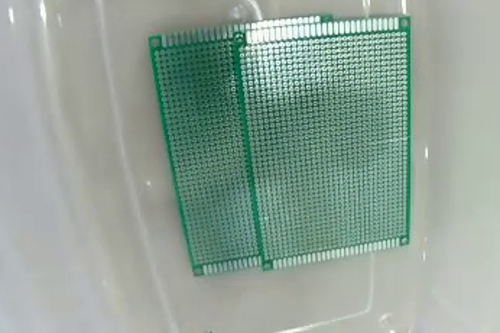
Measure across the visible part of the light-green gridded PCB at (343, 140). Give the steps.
Physical size ≈ 8.1 cm
Edges: (246, 150), (410, 134)
Apparent size = √((410 − 246)² + (150 − 134)²) = 165 px
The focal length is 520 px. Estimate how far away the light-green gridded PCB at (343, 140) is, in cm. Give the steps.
Distance = focal length × physical size ÷ apparent size = 520 × 8.1 ÷ 165 = 25.5 cm
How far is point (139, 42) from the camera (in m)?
0.21
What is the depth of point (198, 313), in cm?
27.3
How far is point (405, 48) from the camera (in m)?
0.24
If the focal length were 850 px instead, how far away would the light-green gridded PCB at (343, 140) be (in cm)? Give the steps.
Distance = focal length × physical size ÷ apparent size = 850 × 8.1 ÷ 165 = 41.7 cm
